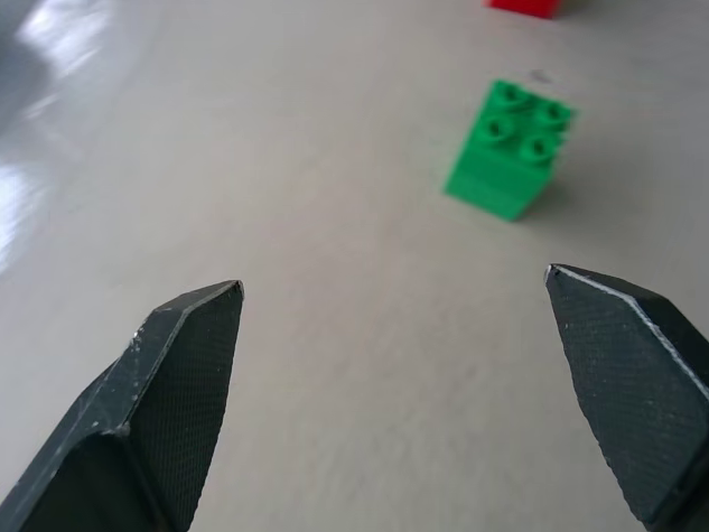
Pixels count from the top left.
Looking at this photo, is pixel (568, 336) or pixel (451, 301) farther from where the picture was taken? Pixel (451, 301).
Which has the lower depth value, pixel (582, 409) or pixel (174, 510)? Pixel (174, 510).
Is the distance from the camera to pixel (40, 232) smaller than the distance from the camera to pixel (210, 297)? No.
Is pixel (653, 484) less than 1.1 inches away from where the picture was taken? No.
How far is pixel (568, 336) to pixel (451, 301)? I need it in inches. ~2.9 inches.
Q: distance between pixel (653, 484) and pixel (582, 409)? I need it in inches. ~0.9 inches.
